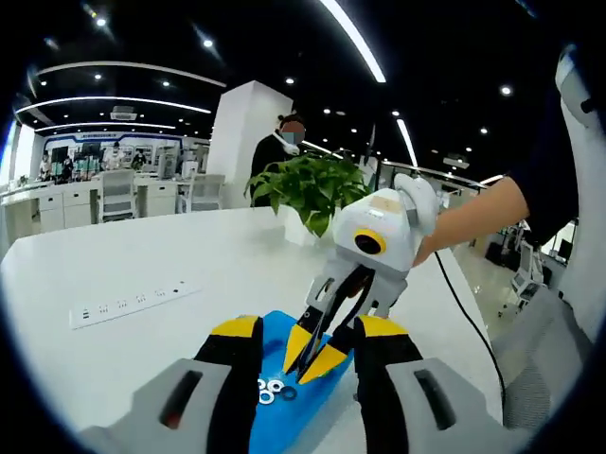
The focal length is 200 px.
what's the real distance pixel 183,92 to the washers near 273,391 Estimated: 5047 mm.
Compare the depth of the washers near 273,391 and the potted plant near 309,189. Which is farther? My answer is the potted plant.
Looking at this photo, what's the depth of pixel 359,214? It's roughly 145 mm from the lens.
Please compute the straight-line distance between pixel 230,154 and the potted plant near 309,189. Roughly 2923 mm.
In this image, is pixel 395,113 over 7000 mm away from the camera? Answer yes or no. No.
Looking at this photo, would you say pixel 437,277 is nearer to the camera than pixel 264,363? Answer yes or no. No.
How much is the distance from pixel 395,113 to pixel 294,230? Best guess: 3808 mm.
